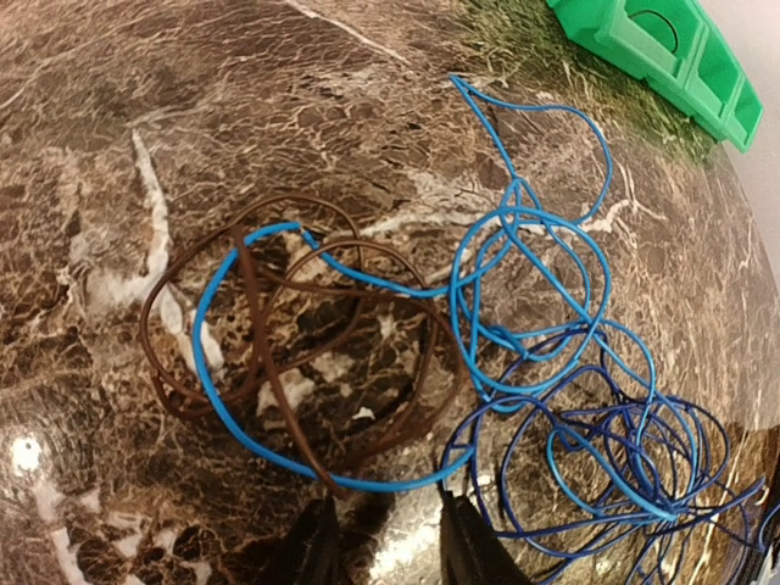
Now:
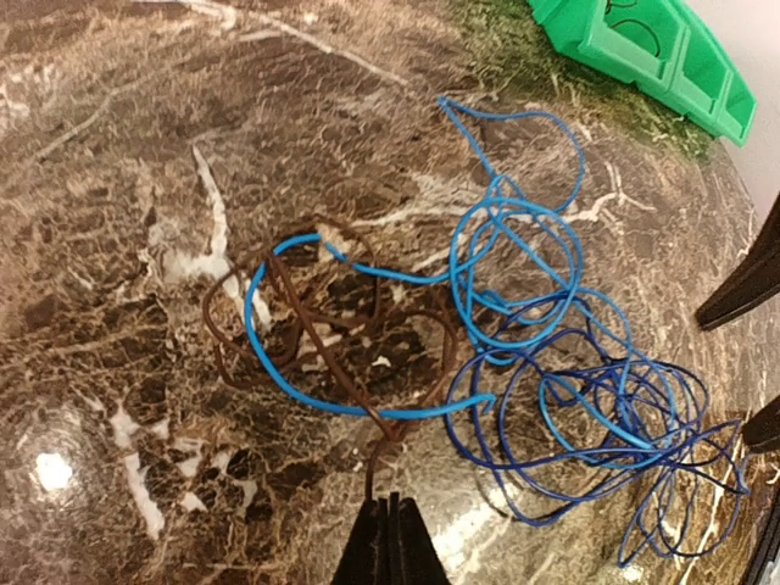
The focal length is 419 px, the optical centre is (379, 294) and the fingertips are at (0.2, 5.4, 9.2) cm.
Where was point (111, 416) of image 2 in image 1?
[31, 483]
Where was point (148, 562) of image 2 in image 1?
out of view
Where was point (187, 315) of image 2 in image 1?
[116, 356]
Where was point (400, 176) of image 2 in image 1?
[393, 173]
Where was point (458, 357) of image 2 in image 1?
[457, 403]
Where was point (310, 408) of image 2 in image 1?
[274, 476]
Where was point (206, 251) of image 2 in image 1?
[141, 271]
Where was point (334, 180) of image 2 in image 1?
[310, 177]
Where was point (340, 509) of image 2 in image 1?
out of view
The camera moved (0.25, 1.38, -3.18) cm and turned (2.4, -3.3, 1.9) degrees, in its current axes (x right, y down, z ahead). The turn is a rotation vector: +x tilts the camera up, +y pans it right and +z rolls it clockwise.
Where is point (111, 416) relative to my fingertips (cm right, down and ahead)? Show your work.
In image 1: (31, 483)
Lens distortion: too large to triangulate
Depth by eye ≈ 10.1 cm
Right of the camera ≈ -7.8 cm
Down from the camera ≈ 3.5 cm
From the fingertips = (right, down, depth) - fingertips = (-7.8, 3.5, 10.1) - (0.2, 5.4, 9.2) = (-8.0, -1.9, 0.9) cm
Between the fingers? no
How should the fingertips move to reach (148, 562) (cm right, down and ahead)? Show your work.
In image 1: out of view, so can't triangulate
Depth by eye ≈ 9.2 cm
Right of the camera ≈ -6.8 cm
Down from the camera ≈ 7.8 cm
From the fingertips = (right, down, depth) - fingertips = (-6.8, 7.8, 9.2) - (0.2, 5.4, 9.2) = (-7.0, 2.4, 0.0) cm
Between the fingers? no
